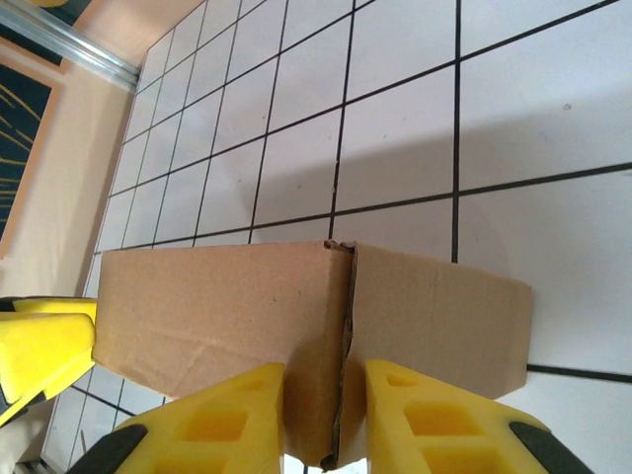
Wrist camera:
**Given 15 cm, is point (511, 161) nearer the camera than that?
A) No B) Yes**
A

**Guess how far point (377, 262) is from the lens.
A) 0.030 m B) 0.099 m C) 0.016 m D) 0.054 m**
B

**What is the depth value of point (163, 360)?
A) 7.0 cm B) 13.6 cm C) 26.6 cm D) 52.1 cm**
B

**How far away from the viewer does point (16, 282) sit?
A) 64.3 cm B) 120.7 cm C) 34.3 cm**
A

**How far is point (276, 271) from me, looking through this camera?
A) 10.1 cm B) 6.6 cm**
A

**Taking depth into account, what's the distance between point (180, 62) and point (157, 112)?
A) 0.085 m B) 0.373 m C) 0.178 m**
A

